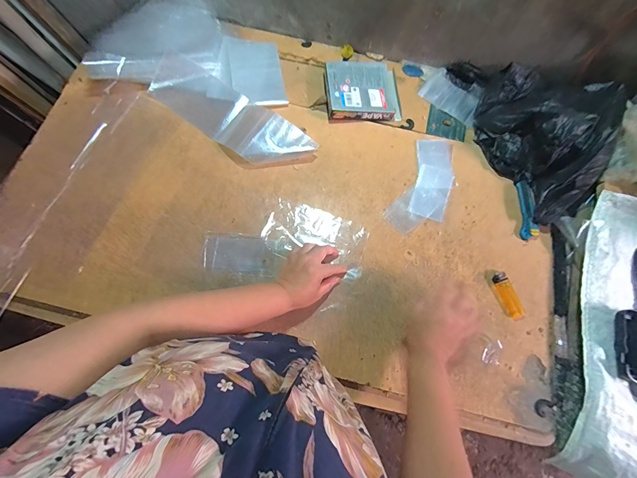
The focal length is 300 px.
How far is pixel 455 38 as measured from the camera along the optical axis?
0.609 meters

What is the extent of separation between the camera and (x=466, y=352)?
0.492 meters

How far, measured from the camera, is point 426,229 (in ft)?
1.856

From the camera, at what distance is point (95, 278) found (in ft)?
1.678

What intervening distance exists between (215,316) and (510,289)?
19.43 inches

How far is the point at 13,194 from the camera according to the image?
55.0cm

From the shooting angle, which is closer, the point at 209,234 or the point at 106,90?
the point at 209,234

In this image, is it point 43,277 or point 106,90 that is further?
point 106,90

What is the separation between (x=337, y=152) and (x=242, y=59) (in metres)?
0.323

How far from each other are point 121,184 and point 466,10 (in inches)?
28.89

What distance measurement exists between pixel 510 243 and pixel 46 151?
0.906m

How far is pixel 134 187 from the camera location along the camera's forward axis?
57.1 centimetres

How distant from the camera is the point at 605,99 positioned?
0.578m

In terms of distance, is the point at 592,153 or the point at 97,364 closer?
the point at 97,364

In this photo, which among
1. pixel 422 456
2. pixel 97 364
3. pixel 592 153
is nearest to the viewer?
pixel 97 364

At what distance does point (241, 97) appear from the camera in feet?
2.042

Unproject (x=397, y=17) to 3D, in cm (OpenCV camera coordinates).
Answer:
(16.2, -45.2, 60.5)

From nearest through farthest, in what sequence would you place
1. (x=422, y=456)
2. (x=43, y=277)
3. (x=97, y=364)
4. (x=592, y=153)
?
(x=97, y=364) → (x=422, y=456) → (x=43, y=277) → (x=592, y=153)

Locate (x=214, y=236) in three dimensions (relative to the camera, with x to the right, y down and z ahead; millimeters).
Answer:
(-191, -4, 544)

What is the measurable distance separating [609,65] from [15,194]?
116.0 centimetres

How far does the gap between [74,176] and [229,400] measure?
1.885ft

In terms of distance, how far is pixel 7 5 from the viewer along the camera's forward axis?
848mm

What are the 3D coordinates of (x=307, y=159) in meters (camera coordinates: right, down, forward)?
(-0.022, -0.159, 0.596)
